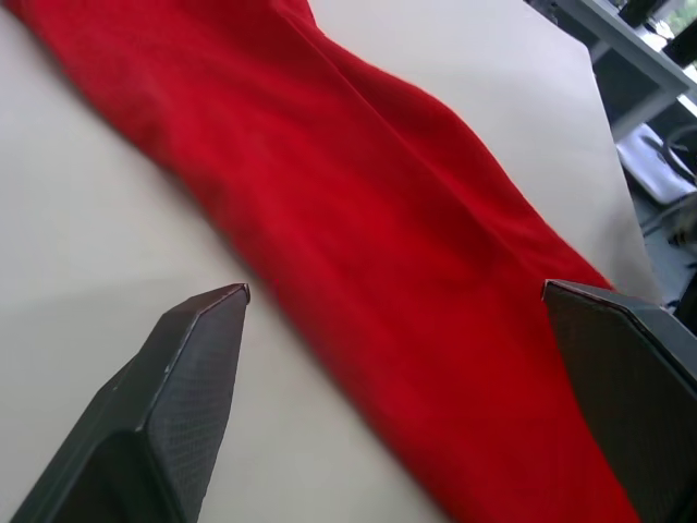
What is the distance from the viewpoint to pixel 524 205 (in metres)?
0.203

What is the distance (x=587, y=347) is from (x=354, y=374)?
6.0 cm

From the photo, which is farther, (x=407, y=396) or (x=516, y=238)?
(x=516, y=238)

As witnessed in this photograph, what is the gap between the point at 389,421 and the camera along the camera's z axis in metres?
0.114

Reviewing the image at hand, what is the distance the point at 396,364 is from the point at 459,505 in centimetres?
3.8

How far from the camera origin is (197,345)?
70 millimetres

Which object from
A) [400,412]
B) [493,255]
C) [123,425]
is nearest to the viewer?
[123,425]

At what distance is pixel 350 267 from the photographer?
0.135m

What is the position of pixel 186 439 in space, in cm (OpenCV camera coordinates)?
(-2.4, 2.7, 6.4)

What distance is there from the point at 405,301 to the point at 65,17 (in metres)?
0.171

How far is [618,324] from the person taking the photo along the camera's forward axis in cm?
7.1

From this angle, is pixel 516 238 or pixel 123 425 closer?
pixel 123 425

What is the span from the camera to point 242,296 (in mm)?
95

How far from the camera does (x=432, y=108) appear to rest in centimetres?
20.9

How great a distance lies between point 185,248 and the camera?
13.1cm

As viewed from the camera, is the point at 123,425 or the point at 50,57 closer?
the point at 123,425

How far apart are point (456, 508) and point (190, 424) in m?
0.075

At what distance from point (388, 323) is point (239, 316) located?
49 millimetres

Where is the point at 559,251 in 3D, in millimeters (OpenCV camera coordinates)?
(95, -4, 191)

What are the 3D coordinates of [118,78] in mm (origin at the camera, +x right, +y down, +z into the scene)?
(-79, -62, 146)

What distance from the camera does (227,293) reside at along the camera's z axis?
0.087m

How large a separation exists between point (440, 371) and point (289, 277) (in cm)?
5.2

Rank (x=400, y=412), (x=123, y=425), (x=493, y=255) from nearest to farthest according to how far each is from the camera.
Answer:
(x=123, y=425), (x=400, y=412), (x=493, y=255)
